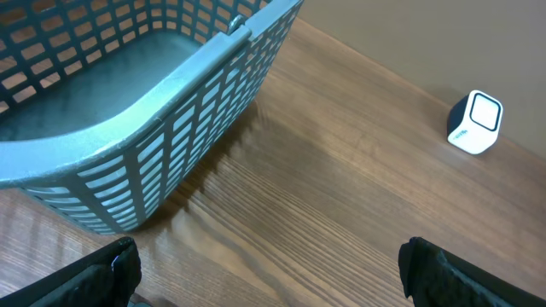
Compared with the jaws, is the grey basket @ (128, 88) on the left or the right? left
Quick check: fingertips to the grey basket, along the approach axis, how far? 37.1 centimetres
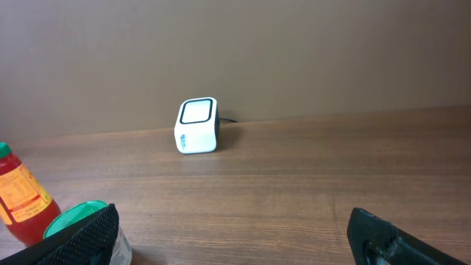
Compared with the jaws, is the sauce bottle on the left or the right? left
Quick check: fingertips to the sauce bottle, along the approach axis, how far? 18.1 centimetres
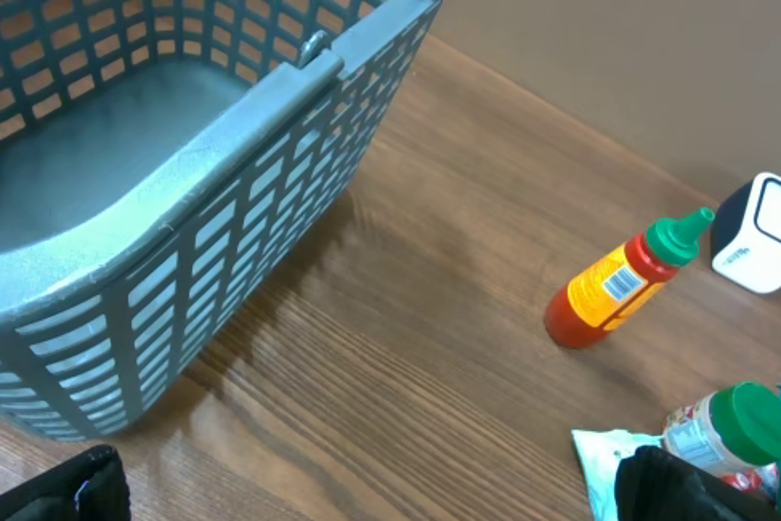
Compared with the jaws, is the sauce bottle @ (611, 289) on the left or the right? right
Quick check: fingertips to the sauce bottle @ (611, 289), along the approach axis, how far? 33.1 centimetres
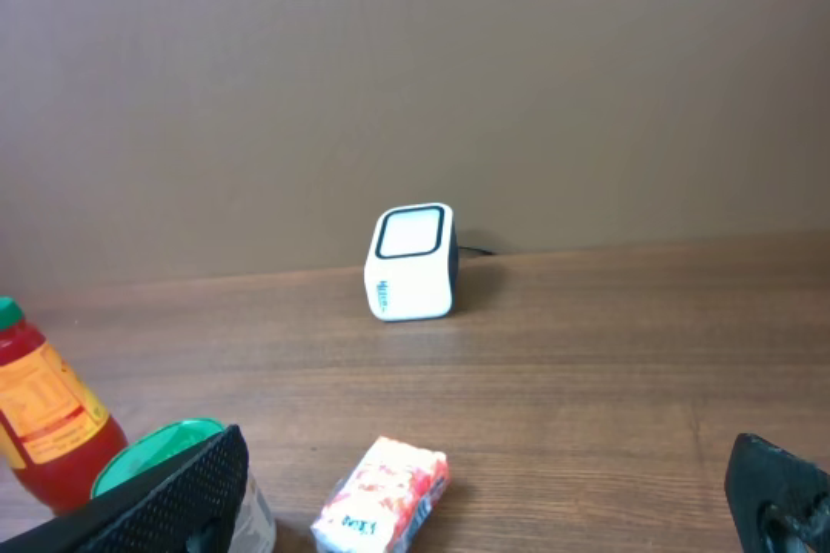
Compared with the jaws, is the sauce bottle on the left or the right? left
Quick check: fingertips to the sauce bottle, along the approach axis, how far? 18.1 centimetres
